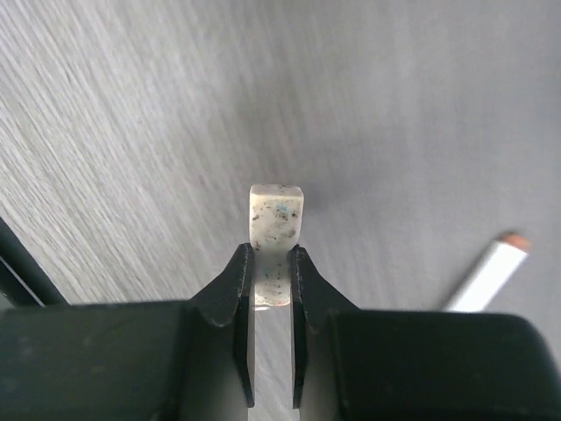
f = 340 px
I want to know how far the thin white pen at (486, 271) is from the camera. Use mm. Approximately 198 mm.
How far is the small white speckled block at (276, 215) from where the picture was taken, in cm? Approximately 12.9 cm.
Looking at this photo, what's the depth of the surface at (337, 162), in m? Approximately 0.168 m.
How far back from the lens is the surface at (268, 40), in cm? Approximately 14.1 cm.
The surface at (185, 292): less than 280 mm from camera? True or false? True.
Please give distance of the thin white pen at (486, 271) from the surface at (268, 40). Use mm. Approximately 173 mm.
